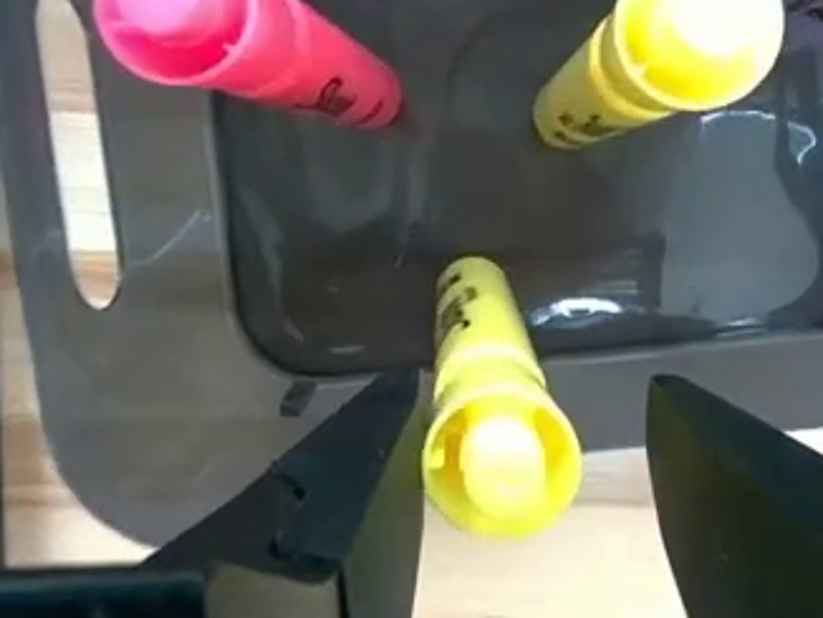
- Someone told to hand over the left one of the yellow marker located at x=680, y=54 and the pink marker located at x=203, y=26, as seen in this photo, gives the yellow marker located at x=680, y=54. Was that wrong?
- yes
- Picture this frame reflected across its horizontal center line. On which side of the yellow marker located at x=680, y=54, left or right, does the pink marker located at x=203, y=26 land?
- left
